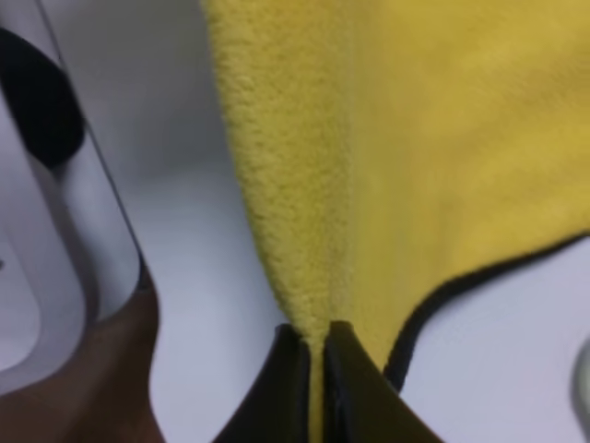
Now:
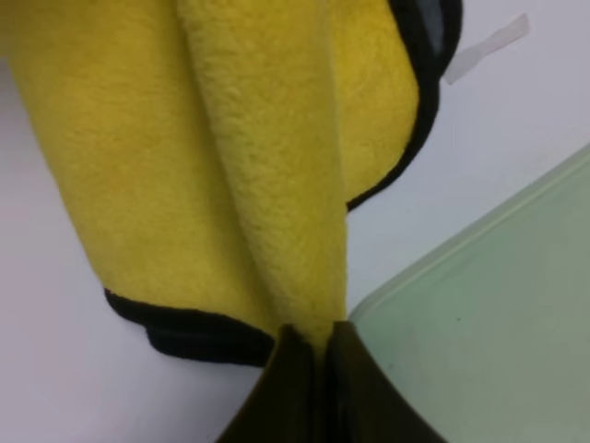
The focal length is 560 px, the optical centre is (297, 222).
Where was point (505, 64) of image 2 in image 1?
out of view
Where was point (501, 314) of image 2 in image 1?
out of view
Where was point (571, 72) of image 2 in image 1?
out of view
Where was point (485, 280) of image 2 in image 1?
out of view
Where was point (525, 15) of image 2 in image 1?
out of view
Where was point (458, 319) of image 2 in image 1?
out of view
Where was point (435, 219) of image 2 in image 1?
out of view
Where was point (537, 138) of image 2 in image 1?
out of view
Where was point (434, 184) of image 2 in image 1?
out of view
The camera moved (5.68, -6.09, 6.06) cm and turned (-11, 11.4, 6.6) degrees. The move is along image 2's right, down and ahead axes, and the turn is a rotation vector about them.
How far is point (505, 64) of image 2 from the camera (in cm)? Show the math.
Match in image 1: out of view, so can't triangulate
Depth by eye ≈ 23.2 cm
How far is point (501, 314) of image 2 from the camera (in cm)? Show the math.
Match in image 1: out of view, so can't triangulate
Depth by eye ≈ 27.0 cm
